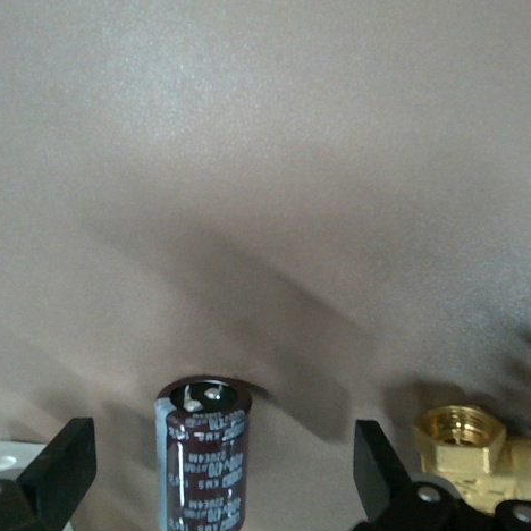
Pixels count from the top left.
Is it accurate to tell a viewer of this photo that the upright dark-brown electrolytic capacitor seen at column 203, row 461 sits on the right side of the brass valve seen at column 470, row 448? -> no
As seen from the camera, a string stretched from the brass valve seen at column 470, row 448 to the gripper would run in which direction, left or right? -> left
